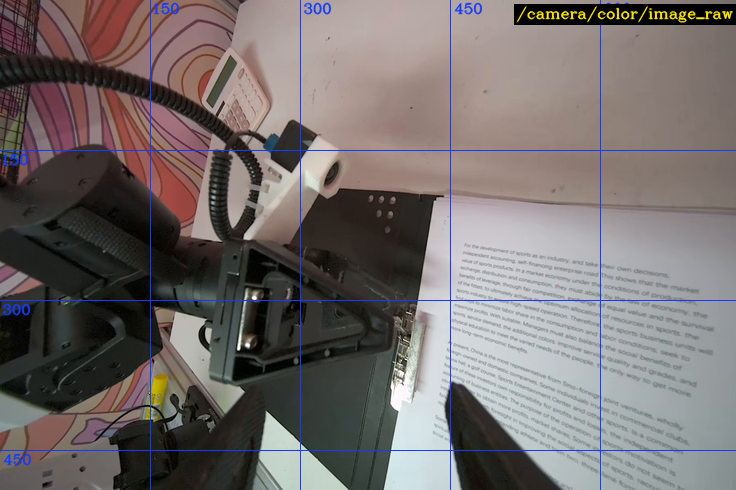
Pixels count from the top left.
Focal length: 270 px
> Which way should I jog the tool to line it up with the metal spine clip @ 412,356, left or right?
My answer: right.
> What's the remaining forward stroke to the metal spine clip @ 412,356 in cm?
13.5 cm more.
